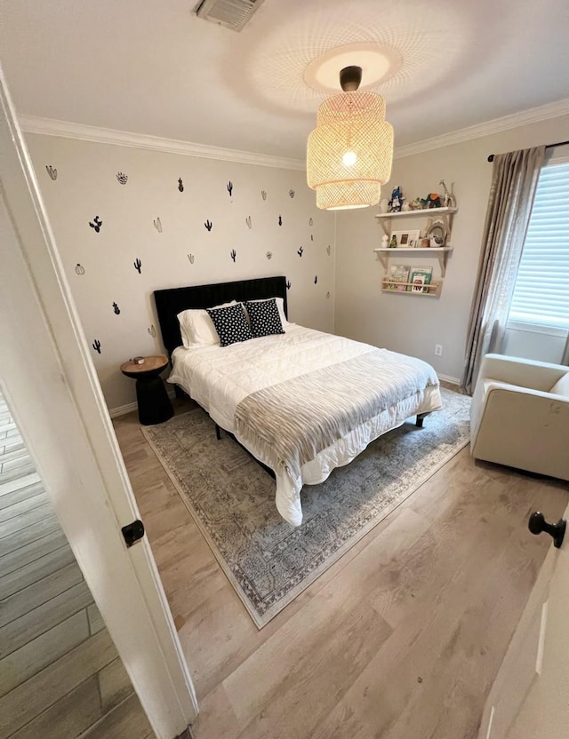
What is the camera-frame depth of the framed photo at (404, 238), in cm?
320.9
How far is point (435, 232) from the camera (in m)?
2.963
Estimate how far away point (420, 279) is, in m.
3.230
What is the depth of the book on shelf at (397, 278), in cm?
343.6
